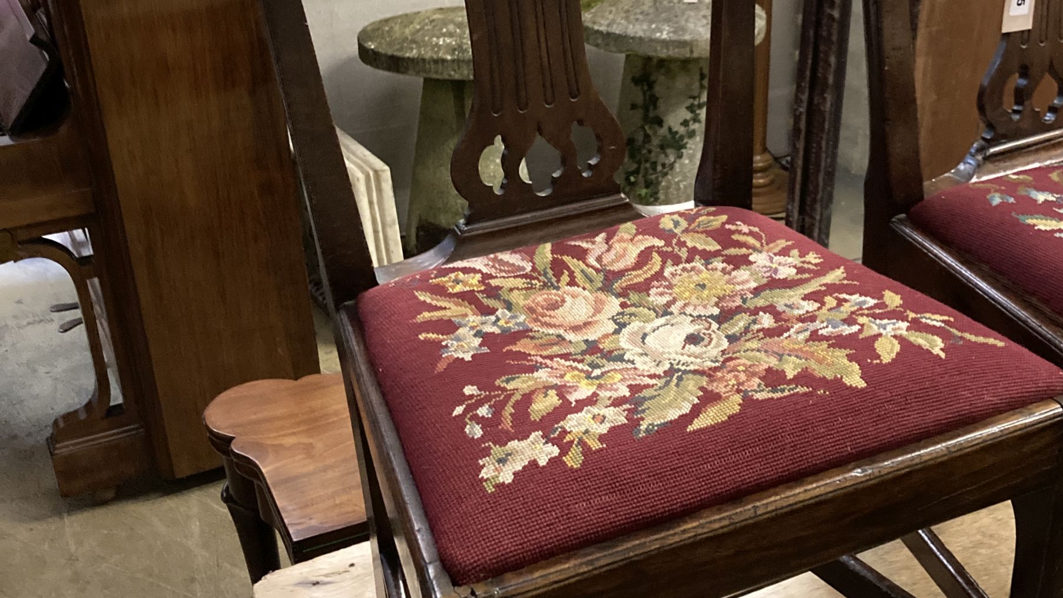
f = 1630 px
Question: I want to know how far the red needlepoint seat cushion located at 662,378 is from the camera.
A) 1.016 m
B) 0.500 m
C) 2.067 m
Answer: A

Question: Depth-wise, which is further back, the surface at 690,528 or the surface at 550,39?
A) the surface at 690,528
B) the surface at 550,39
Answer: B

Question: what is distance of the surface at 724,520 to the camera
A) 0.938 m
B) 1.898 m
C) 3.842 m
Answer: A

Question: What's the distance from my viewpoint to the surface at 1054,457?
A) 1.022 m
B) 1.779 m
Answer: A

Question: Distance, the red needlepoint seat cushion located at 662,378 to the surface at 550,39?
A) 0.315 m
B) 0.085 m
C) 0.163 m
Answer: A

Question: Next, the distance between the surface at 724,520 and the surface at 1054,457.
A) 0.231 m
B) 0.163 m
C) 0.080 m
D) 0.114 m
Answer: A

